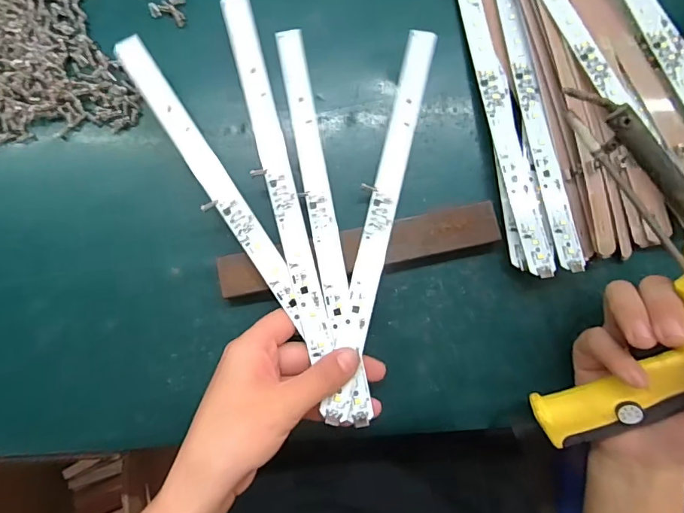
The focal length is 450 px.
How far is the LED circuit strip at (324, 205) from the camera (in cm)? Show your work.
Edge pixels: (286, 29), (362, 425)
Actual span ≈ 28.1 cm
Apparent span = √((362 - 286)² + (425 - 29)²) = 403 px
Depth = focal length × actual span / apparent span = 450 × 28.1 / 403 = 31.4 cm
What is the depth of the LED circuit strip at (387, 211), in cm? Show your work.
Edge pixels: (425, 32), (348, 346)
Actual span ≈ 22.4 cm
Apparent span = √((425 - 348)² + (346 - 32)²) = 323 px
Depth = focal length × actual span / apparent span = 450 × 22.4 / 323 = 31.2 cm
